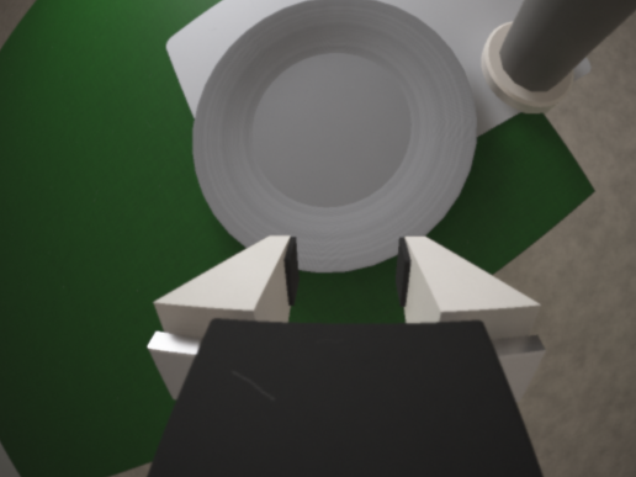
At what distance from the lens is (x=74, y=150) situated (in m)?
0.396

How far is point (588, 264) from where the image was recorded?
87.6 centimetres

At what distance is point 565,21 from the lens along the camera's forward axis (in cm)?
14.5

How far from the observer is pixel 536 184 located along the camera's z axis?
10.74 inches

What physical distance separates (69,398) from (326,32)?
59.4 centimetres

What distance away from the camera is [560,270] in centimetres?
90.0

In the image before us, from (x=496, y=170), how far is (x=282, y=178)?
0.628 feet

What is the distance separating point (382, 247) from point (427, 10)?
236mm

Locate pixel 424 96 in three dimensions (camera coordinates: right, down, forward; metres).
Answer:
(0.092, -0.123, 0.284)

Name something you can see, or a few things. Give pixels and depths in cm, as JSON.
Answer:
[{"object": "plate", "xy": [335, 131], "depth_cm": 30.7}]

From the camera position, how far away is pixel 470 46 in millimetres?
280

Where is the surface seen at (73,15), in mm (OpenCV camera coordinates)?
(-414, -354, 410)

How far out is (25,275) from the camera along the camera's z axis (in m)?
0.430

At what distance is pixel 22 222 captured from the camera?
42.9 cm

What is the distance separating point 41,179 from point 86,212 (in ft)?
0.433
